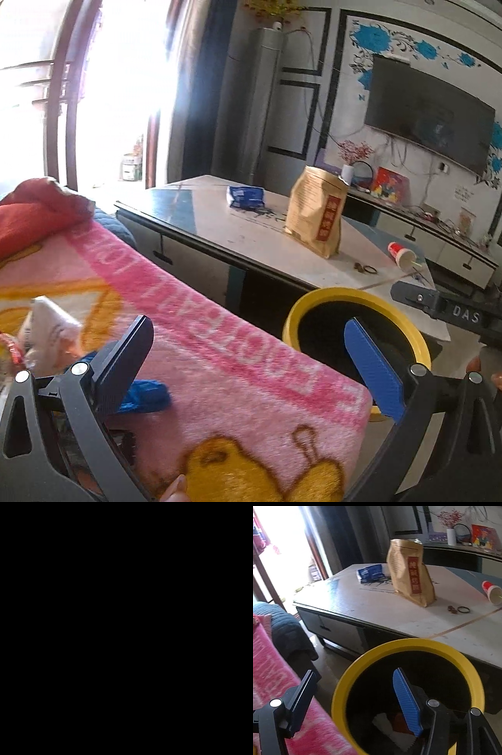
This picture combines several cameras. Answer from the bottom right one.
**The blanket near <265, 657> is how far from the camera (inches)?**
11.9

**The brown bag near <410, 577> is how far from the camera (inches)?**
21.0

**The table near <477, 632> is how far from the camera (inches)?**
16.7

